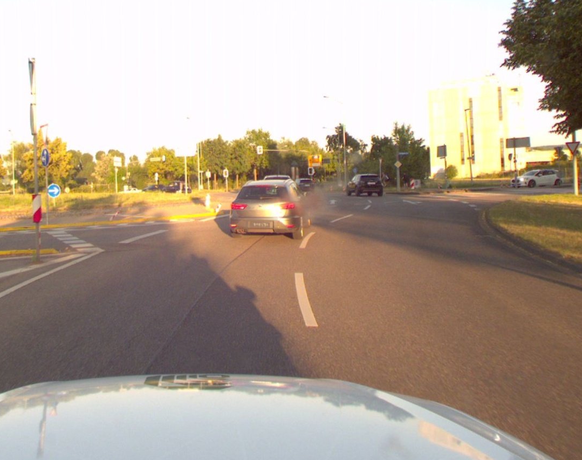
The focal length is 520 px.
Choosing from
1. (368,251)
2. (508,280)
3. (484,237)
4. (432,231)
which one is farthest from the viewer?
(432,231)

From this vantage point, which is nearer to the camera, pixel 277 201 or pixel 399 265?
pixel 399 265

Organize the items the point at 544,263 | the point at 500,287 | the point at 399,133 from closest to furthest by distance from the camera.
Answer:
the point at 500,287 < the point at 544,263 < the point at 399,133

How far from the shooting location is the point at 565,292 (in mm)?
7759

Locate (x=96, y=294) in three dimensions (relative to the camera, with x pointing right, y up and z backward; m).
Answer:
(-2.59, -0.85, -6.61)

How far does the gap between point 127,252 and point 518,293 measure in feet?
22.0

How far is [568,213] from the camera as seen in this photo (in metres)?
19.6

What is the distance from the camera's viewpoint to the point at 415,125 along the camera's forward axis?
6325 centimetres

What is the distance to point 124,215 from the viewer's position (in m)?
19.0

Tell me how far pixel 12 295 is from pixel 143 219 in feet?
37.2

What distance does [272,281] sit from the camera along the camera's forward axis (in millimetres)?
7773

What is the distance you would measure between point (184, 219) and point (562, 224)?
10738mm

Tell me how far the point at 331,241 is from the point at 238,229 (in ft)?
7.01

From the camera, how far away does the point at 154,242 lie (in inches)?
463

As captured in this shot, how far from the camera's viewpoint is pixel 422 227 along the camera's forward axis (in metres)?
15.9

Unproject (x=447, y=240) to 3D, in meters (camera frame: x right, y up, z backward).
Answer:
(3.34, -0.18, -13.03)

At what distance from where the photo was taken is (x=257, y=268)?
8.87 metres

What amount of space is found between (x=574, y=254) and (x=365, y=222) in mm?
7572

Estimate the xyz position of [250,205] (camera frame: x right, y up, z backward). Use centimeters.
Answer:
(-102, 55, -1193)

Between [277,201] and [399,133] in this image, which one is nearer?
[277,201]

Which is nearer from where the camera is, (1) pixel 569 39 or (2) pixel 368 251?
(2) pixel 368 251

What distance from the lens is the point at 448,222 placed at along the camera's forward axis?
56.9 ft

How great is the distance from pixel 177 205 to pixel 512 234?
15.7m
